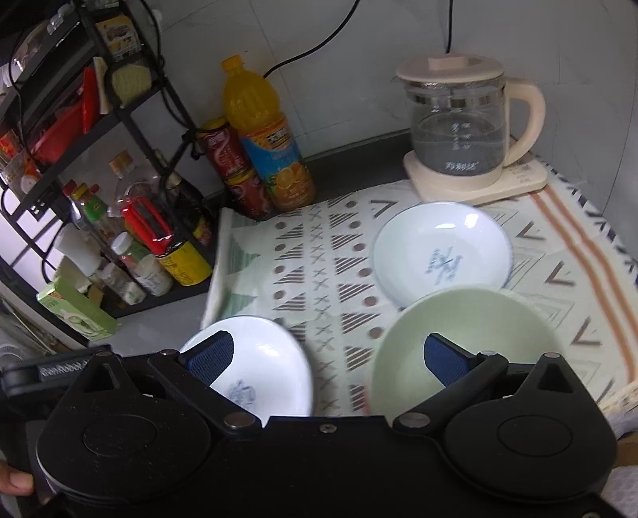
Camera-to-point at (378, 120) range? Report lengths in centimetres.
Maybe 49.3 cm.
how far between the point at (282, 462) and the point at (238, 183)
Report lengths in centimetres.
approx 48.5 cm
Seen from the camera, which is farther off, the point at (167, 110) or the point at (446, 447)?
The point at (167, 110), I'd say.
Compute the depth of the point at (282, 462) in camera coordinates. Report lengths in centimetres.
The camera is 4.5 cm from the point at (282, 462).
